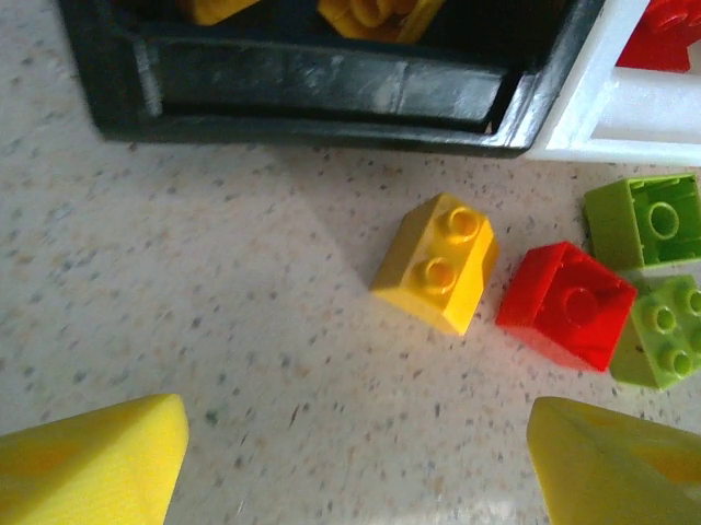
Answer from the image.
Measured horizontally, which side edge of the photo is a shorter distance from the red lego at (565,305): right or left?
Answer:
right
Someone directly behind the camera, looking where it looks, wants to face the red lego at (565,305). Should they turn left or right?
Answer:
right
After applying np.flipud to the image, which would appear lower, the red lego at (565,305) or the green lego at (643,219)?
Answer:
the green lego
